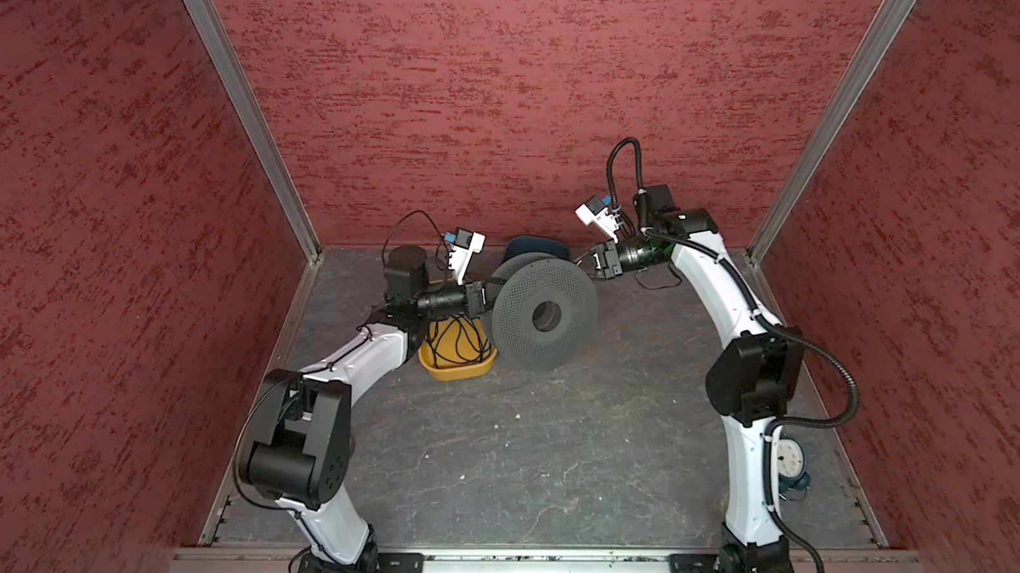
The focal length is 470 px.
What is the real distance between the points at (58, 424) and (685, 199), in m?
1.206
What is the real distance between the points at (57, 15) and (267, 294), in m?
0.609
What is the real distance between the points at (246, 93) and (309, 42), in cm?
17.8
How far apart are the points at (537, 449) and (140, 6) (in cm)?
97.4
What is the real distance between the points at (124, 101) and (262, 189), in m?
0.382
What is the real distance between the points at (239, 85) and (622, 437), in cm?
102.0
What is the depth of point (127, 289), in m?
0.678
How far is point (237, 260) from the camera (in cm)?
95.4
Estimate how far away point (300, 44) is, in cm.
87.0
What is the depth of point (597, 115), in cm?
96.2
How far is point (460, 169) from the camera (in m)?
1.078
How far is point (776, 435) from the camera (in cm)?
61.7
